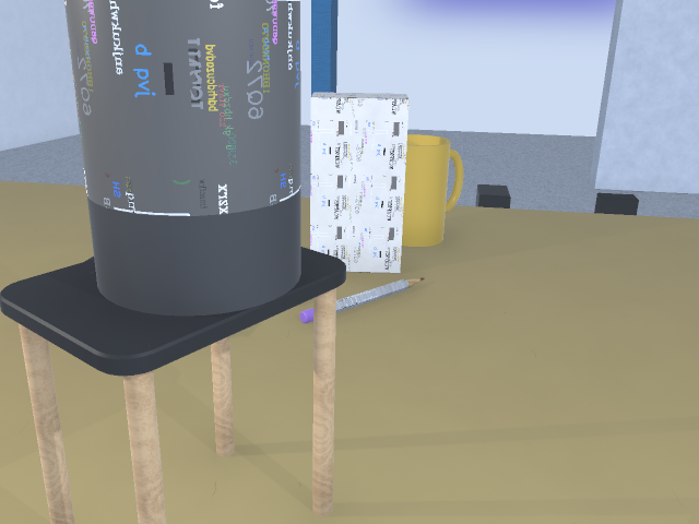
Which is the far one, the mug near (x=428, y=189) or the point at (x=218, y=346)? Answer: The mug near (x=428, y=189).
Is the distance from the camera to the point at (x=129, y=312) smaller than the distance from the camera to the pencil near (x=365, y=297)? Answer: Yep.
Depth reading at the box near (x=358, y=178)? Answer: 65.5 cm.
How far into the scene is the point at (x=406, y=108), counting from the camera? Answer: 63.1 cm.
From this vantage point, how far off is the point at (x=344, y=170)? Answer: 65.3 cm.
